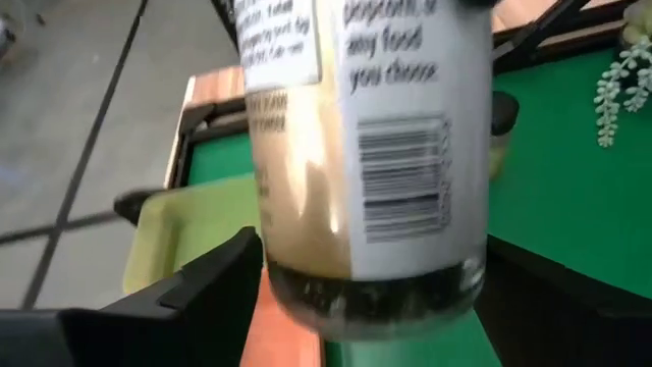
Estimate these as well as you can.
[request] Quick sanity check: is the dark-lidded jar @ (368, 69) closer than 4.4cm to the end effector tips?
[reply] no
